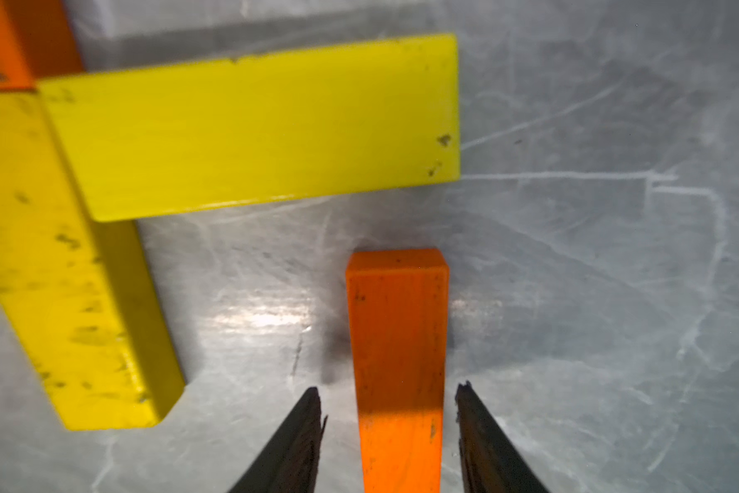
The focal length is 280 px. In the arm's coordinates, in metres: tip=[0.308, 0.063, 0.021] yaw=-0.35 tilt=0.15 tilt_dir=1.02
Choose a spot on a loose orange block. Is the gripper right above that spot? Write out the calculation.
Loose orange block: at (397, 337)
Going straight down, the gripper lands at: (392, 403)
Offset right in the picture ≈ 0.001 m
Offset up in the picture ≈ 0.028 m
Picture right, in the arm's axes = (cos(yaw), sin(yaw)) = (cos(-0.35), sin(-0.35)) = (0.939, -0.343)
Picture up, in the arm's axes = (-sin(yaw), cos(yaw)) = (0.343, 0.939)
Move = offset right × picture right + offset up × picture up = 0.001 × (0.939, -0.343) + 0.028 × (0.343, 0.939) = (0.011, 0.026) m
New position = tip + move = (0.308, 0.063) + (0.011, 0.026) = (0.319, 0.089) m
Length of the move = √(0.011² + 0.026²) = 0.028 m
Lined up (within 0.02 m)? 0.028 ≥ 0.02, so no
